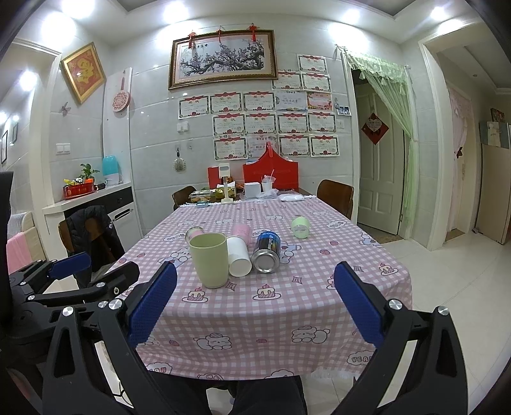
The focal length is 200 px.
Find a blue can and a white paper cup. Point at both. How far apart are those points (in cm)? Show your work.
Blue can: at (267, 252), depth: about 42.8 cm
White paper cup: at (238, 256), depth: about 42.8 cm
Offset across the image: about 6.4 cm
Depth offset = 42.8 - 42.8 = 0.0 cm
Total distance = sqrt(offset across the image^2 + depth offset^2) = sqrt(6.4^2 + 0.0^2) = 6.4 cm
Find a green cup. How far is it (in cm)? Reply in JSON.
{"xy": [209, 260], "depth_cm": 37.0}
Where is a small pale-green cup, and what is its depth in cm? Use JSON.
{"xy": [300, 226], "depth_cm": 61.3}
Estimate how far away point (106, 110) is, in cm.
139.0
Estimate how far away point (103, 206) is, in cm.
104.9
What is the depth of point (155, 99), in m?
1.451
